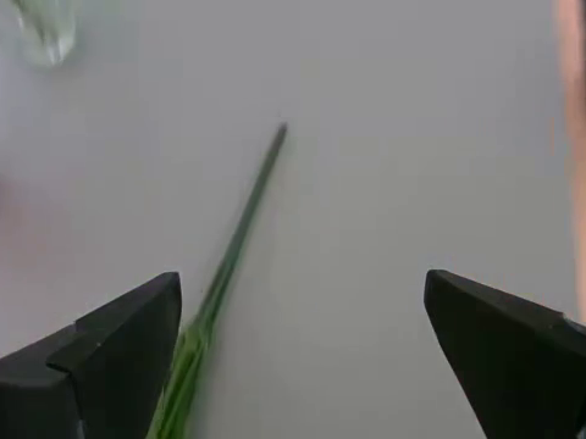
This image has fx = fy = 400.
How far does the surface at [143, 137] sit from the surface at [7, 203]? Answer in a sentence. The distance separating the surface at [7, 203] and the surface at [143, 137] is roughly 9.2 centimeters.
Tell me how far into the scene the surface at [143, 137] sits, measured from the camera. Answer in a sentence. From where the picture was taken, the surface at [143, 137] is about 24.4 centimeters away.
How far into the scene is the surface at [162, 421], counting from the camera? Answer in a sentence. The estimated depth of the surface at [162, 421] from the camera is 17.3 centimeters.
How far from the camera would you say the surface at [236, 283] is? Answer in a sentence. The surface at [236, 283] appears at a camera distance of 20.4 centimeters.
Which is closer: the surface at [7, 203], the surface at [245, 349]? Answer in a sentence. Out of the surface at [7, 203] and the surface at [245, 349], closest to the camera is the surface at [245, 349].
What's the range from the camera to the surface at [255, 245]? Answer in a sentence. From the viewpoint of this photo, the surface at [255, 245] is 21.2 centimeters away.
